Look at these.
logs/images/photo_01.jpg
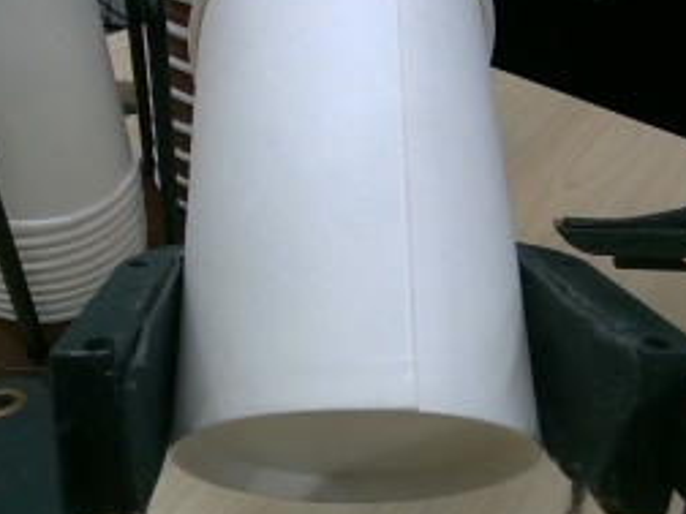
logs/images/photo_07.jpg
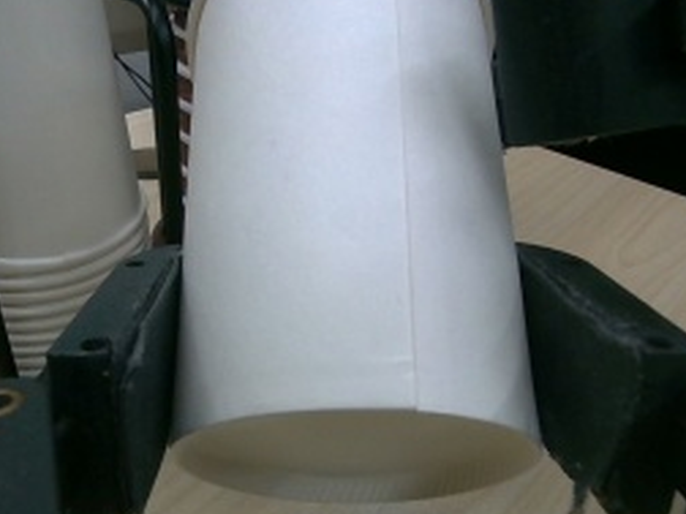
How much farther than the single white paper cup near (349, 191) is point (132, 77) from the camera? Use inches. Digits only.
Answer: 67.2
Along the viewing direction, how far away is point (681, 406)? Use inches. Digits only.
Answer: 2.6
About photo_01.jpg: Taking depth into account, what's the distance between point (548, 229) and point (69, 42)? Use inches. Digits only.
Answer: 10.0
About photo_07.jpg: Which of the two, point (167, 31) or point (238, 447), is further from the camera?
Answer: point (167, 31)
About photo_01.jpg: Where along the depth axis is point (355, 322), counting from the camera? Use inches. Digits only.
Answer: 2.8
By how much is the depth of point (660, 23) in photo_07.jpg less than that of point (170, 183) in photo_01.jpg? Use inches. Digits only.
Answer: 5.9
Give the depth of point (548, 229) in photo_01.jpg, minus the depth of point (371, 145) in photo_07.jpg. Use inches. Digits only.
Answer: 9.9
